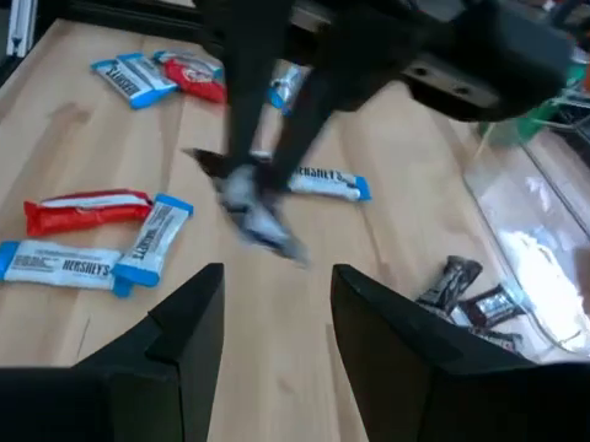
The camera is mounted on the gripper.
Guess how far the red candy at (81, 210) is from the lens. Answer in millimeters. 305 mm
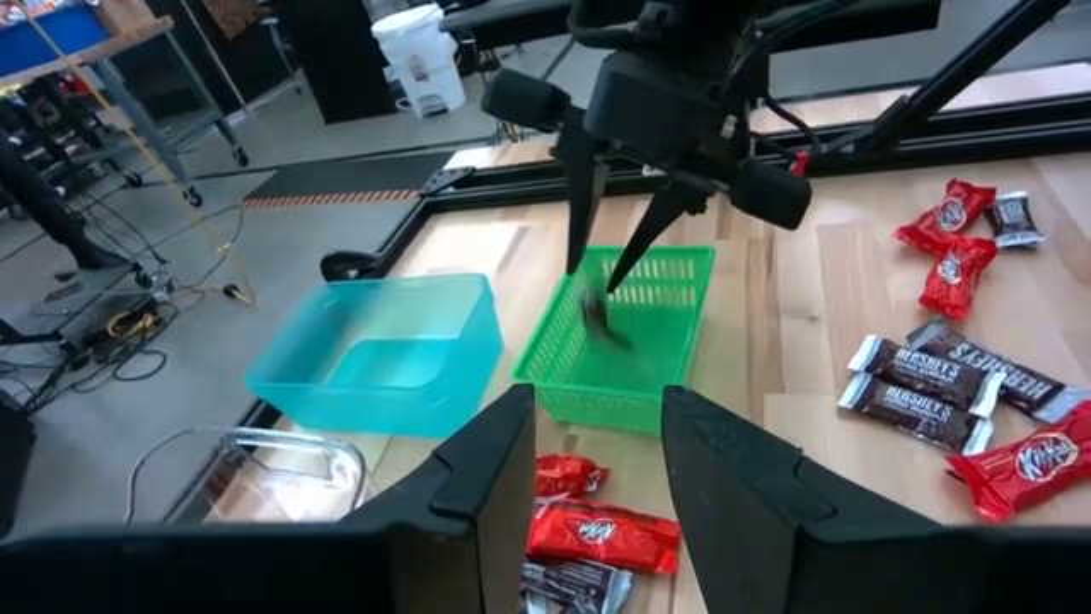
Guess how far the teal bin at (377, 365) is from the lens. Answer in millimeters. 506 mm
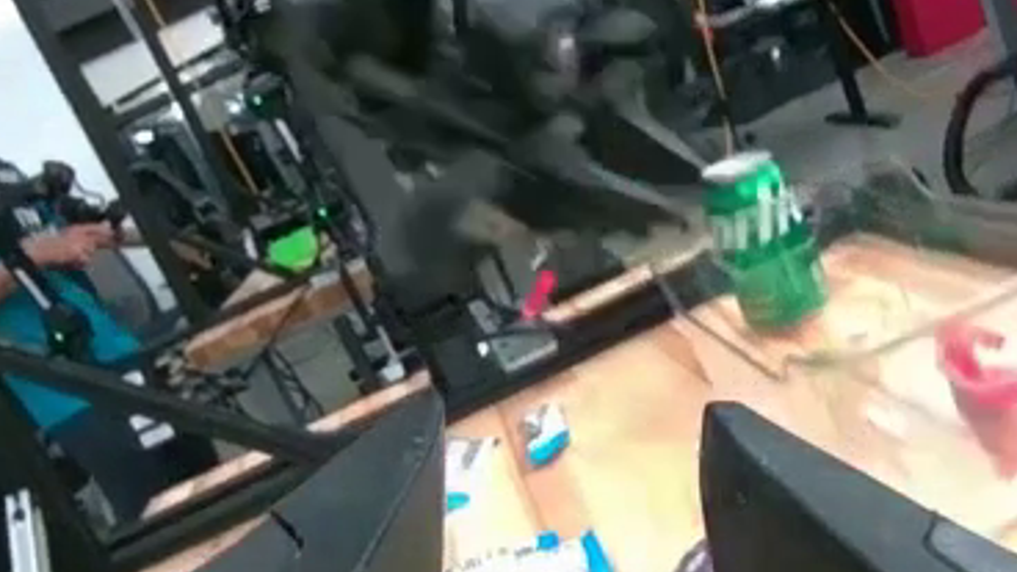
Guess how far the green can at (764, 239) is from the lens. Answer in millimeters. 622 mm
